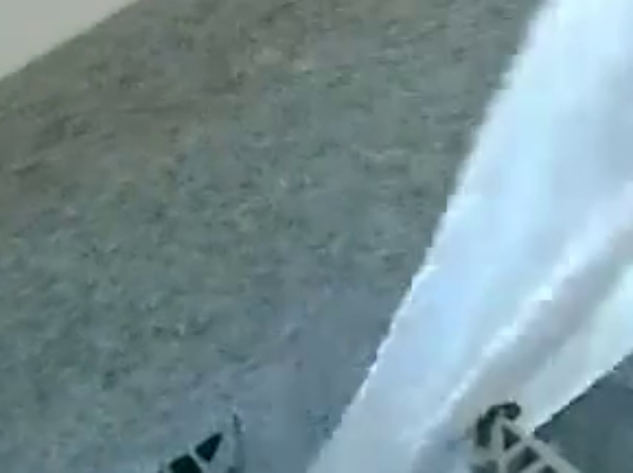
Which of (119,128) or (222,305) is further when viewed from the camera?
(119,128)

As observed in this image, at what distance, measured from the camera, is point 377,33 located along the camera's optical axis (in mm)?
391

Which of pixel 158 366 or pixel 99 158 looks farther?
pixel 99 158

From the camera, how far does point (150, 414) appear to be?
313mm

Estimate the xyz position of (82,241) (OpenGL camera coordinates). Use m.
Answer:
(-0.089, -0.002, -0.372)

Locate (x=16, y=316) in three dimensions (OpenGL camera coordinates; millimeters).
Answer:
(-111, -30, -359)

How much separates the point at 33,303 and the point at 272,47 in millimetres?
141

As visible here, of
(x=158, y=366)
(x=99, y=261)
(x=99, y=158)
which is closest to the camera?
(x=158, y=366)

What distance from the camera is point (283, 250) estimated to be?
33.8 centimetres

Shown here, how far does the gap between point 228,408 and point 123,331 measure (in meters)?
0.06

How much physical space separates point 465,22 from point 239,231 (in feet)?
0.38

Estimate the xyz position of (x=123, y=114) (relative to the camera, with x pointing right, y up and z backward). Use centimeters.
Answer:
(-8.0, 5.0, -41.1)

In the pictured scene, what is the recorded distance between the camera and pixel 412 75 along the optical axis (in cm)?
37.0

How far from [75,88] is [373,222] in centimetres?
16.9

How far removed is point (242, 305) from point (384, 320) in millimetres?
51

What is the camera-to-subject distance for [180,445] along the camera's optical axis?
0.990ft

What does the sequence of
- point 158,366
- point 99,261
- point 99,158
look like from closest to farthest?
point 158,366
point 99,261
point 99,158

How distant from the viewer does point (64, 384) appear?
0.33m

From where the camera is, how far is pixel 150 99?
1.348 ft

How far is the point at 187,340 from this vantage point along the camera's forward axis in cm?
32.7

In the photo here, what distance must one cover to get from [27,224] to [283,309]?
127 mm

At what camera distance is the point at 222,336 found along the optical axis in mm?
324

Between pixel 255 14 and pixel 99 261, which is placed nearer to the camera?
pixel 99 261
